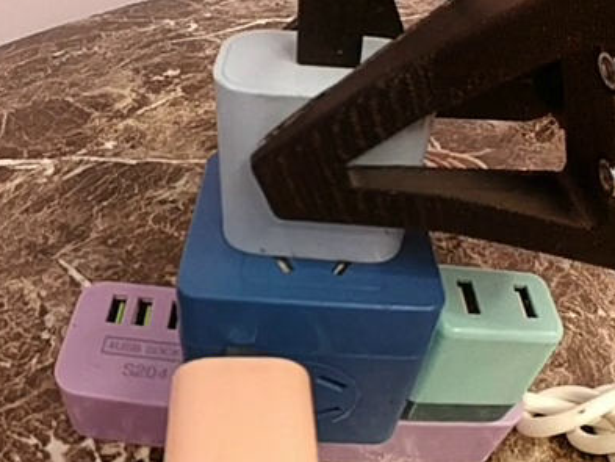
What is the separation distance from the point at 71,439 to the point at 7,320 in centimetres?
6.6

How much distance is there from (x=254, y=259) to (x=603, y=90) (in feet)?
0.254

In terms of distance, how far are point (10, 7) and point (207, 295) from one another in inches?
18.75

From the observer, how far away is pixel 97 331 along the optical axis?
0.550 feet

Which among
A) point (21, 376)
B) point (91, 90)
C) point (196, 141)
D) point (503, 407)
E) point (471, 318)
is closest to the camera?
point (471, 318)

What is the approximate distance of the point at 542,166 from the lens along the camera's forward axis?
355mm

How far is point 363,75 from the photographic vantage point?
0.085 meters

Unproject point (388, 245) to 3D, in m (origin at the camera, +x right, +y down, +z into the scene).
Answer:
(0.018, 0.003, 0.115)

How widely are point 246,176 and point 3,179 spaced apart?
0.230 metres

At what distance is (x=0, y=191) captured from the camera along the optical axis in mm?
260

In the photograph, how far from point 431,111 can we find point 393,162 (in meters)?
0.017

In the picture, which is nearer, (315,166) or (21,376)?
(315,166)

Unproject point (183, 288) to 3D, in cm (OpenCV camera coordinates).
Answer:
(-2.6, 1.2, 11.0)

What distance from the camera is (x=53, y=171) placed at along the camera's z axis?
0.279m

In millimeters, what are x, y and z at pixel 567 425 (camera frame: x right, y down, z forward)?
(96, 68, 171)

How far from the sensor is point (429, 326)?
11.4cm

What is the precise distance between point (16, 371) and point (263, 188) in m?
0.147

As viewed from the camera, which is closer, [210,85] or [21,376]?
[21,376]

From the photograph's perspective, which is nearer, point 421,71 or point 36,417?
point 421,71

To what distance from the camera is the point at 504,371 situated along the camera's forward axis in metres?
0.142

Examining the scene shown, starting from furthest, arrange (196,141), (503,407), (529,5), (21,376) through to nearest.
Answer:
1. (196,141)
2. (21,376)
3. (503,407)
4. (529,5)

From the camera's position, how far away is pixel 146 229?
0.830 ft

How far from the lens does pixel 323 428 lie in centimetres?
14.1
